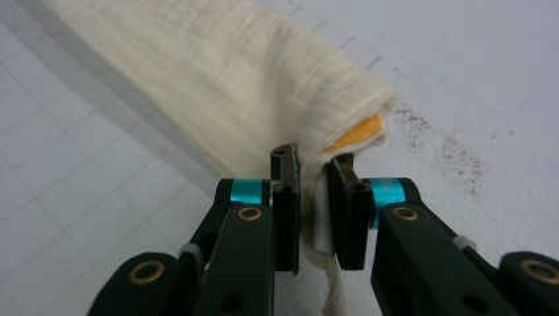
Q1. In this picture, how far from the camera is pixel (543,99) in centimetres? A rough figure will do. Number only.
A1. 15

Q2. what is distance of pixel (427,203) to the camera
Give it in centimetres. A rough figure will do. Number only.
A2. 12

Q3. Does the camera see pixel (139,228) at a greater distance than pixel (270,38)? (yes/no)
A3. No.

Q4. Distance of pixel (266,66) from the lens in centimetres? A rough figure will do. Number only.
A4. 13

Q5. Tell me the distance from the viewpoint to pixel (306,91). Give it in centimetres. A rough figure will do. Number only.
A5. 11

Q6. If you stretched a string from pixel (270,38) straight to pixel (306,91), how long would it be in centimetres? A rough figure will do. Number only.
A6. 4

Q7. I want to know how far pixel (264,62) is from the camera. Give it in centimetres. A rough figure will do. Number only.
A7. 13

